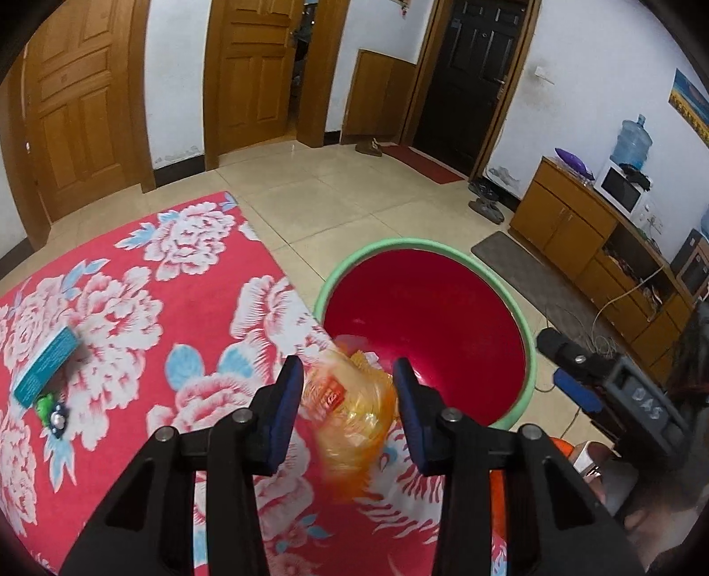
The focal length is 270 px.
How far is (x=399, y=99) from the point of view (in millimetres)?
2109

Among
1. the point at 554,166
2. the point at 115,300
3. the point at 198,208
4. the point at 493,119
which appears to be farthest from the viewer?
the point at 493,119

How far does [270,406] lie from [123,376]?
0.542 feet

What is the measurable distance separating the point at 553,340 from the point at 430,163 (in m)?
2.506

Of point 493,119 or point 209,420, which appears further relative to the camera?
point 493,119

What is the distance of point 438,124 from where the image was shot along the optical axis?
222.8 cm

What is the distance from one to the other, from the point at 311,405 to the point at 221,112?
2077 mm

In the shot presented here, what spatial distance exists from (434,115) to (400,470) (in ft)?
9.315

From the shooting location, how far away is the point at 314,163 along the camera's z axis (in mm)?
1763

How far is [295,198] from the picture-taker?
139.7 centimetres

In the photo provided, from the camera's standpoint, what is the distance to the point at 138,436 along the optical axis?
0.398 ft

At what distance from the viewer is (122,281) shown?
0.665ft

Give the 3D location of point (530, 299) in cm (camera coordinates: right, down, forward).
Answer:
(89.2, 5.4, 117.7)

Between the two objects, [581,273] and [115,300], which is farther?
[581,273]

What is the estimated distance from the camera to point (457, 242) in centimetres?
139.1

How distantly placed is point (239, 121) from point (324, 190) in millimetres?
994

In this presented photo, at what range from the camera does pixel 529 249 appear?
152.1 centimetres

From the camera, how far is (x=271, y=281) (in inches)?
9.43

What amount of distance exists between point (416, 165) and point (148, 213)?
2020 mm

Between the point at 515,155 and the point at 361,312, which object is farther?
the point at 515,155

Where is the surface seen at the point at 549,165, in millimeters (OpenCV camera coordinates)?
(1119, -711, 1161)

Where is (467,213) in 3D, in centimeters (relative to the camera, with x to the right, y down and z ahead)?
(75.7, -50.2, 167.5)

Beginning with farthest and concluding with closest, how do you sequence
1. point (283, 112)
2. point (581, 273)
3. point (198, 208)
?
point (283, 112) > point (581, 273) > point (198, 208)
